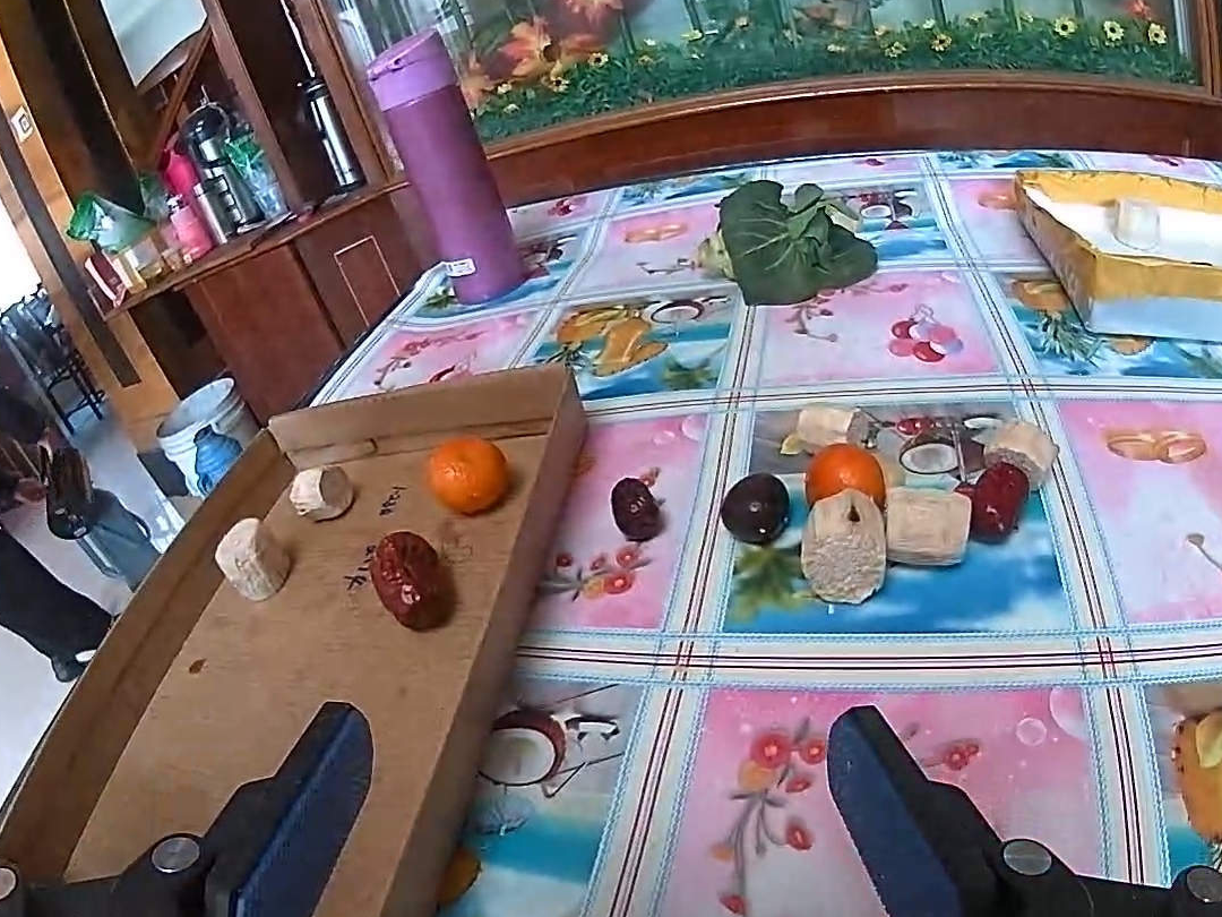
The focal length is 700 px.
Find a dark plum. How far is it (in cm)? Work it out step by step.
Position in the image: (756, 506)
Edges: (728, 532), (786, 489)
Size in the image = sqrt((786 - 728)^2 + (532 - 489)^2) = 72 px
True size: about 2.8 cm
Distance from the camera = focal length * true size / size in the image = 700 * 2.8 / 72 = 27.2 cm
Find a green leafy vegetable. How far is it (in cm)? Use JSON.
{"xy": [795, 246], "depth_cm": 39.6}
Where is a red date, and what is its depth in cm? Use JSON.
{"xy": [411, 580], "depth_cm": 26.3}
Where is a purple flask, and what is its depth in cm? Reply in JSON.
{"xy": [445, 166], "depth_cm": 46.5}
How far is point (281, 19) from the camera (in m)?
1.235
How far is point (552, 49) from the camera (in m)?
1.139
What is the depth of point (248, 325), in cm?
153.8
